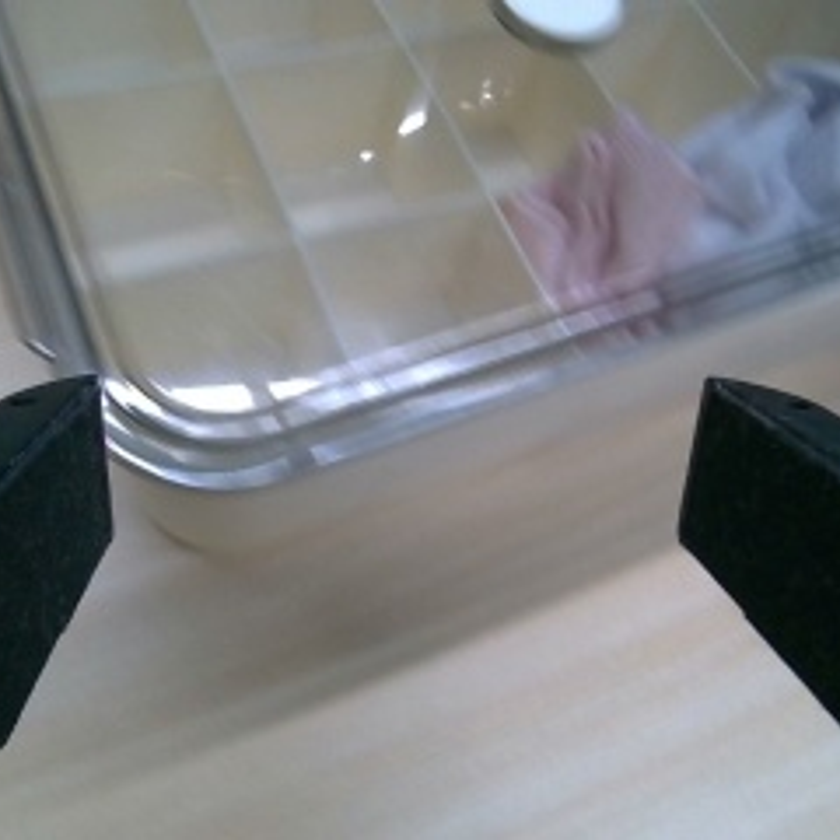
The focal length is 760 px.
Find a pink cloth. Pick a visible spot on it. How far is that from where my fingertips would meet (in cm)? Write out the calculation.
Where the fingertips would meet: at (417, 433), depth ≈ 11.2 cm
Pink cloth: at (600, 218), depth ≈ 20.9 cm
Ahead = object depth - fingertip depth = 20.9 - 11.2 = 9.7 cm
Right of the fingertips ≈ 5.9 cm
Down from the fingertips ≈ -5.8 cm
Straight-line distance = √(ahead² + right² + down²) = √(9.7² + 5.9² + (-5.8)²) = 12.7 cm
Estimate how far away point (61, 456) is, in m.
0.088
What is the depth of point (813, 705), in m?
0.217
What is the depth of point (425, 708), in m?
0.202
